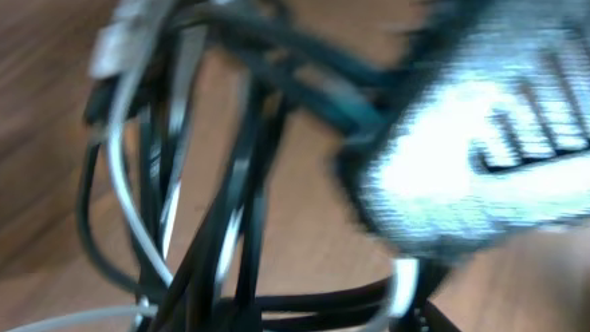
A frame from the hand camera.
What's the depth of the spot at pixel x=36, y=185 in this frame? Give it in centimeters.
Looks like 22cm.
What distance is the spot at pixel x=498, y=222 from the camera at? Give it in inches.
Estimated at 2in.
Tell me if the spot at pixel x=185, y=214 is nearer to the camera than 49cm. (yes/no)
Yes.
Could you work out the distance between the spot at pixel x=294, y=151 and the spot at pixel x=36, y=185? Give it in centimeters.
Estimated: 14cm.
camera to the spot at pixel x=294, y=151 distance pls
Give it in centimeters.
Maybe 29cm.
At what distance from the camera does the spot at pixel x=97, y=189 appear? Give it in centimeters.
Roughly 23cm from the viewpoint.
